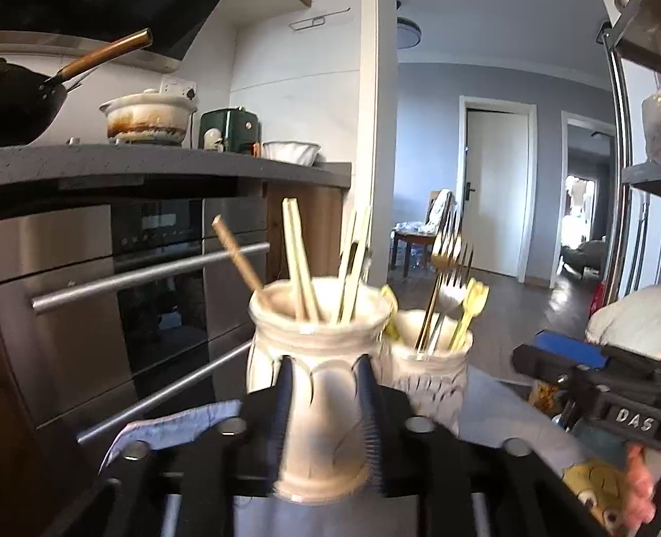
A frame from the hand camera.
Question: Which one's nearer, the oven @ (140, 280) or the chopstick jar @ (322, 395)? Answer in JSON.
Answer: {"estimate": "chopstick jar"}

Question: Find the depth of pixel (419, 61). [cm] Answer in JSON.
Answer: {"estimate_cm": 320}

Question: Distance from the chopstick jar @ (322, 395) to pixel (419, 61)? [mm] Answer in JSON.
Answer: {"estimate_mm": 4146}

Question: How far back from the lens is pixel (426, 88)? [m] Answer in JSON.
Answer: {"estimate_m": 3.26}

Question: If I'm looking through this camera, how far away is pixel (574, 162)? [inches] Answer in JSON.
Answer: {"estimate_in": 115}

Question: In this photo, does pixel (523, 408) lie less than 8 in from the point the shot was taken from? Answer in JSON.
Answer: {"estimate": false}

